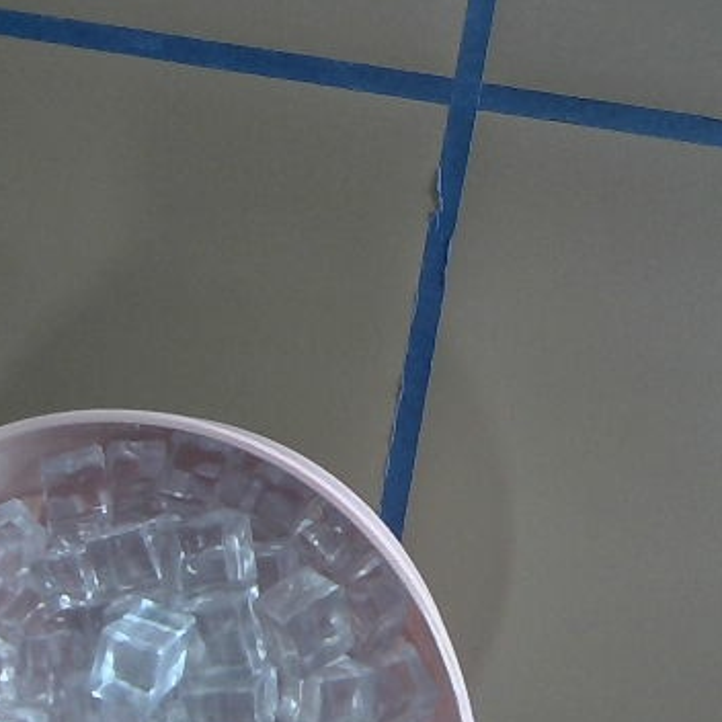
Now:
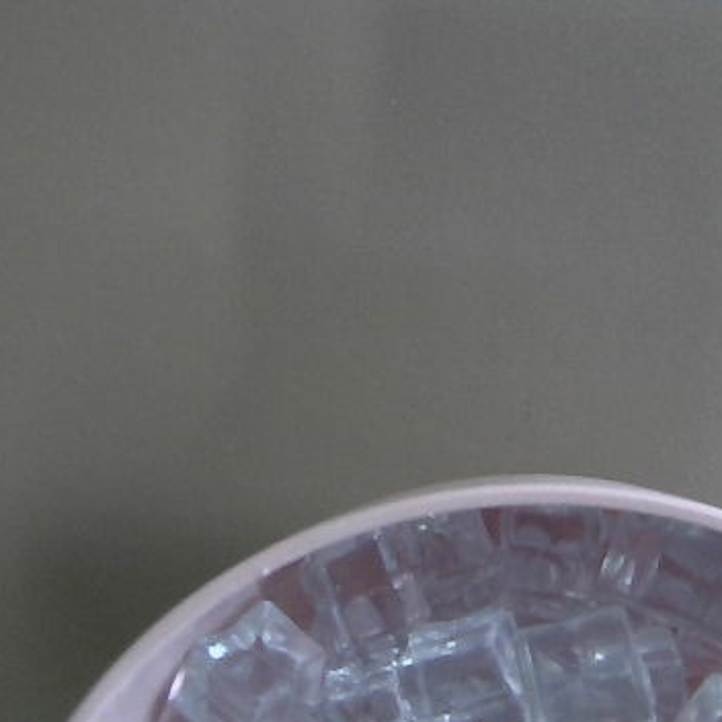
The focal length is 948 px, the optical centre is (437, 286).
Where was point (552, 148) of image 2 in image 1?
[269, 197]
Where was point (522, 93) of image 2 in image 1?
[249, 156]
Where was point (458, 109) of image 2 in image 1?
[204, 165]
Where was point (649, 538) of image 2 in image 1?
[252, 471]
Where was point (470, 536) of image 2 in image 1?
[147, 454]
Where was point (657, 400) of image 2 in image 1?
[334, 383]
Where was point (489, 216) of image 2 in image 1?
[222, 243]
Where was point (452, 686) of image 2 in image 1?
[123, 557]
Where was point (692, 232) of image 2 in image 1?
[364, 263]
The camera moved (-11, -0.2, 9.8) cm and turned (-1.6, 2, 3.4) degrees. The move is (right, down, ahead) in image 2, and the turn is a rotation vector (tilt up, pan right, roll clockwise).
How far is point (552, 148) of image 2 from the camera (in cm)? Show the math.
Match in image 1: (269, 197)
Lens distortion: small
Without the rotation = (269, 197) rotated by (1.6, -2, -3.4) degrees = (228, 181)
Disparity in x = 228 - 552 = -324 px
Pixels from centre = 228 - 437 = -209 px
Depth = (focal length * move right - pixels from centre * move ahead) / disparity = (948 * (-11) - (-209) * 9.8) / (-324) = (-10428 - (-2048.2)) / (-324) = -8379.8 / (-324) = 25.9 cm
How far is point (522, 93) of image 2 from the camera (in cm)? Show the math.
Match in image 1: (249, 156)
Lens distortion: small
Without the rotation = (249, 156) rotated by (1.6, -2, -3.4) degrees = (205, 140)
Disparity in x = 205 - 522 = -317 px
Pixels from centre = 205 - 437 = -232 px
Depth = (focal length * move right - pixels from centre * move ahead) / disparity = (948 * (-11) - (-232) * 9.8) / (-317) = (-10428 - (-2273.6)) / (-317) = -8154.4 / (-317) = 25.7 cm
